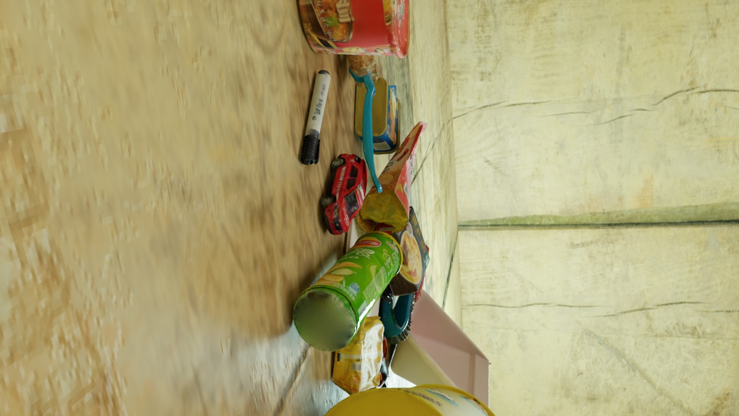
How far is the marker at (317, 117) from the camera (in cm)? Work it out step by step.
Opposite edges: (322, 69), (308, 165)
Actual span across the line of sight ≈ 11.1 cm
Apparent span = √((322 - 308)² + (165 - 69)²) = 97 px
Focal length ≈ 530 px
Depth = focal length · actual span / apparent span = 530 · 11.1 / 97 = 60.6 cm
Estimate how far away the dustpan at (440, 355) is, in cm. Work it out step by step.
Opposite edges: (391, 359), (488, 401)
Actual span across the line of sight ≈ 21.1 cm
Apparent span = √((488 - 391)² + (401 - 359)²) = 106 px
Depth = focal length · actual span / apparent span = 530 · 21.1 / 106 = 105.5 cm
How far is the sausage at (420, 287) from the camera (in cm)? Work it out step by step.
Opposite edges: (428, 246), (416, 302)
Actual span across the line of sight ≈ 11.8 cm
Apparent span = √((428 - 416)² + (302 - 246)²) = 57 px
Depth = focal length · actual span / apparent span = 530 · 11.8 / 57 = 109.7 cm
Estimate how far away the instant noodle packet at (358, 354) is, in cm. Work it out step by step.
Opposite edges: (365, 317), (356, 393)
Actual span across the line of sight ≈ 10.4 cm
Apparent span = √((365 - 356)² + (393 - 317)²) = 77 px
Depth = focal length · actual span / apparent span = 530 · 10.4 / 77 = 71.6 cm
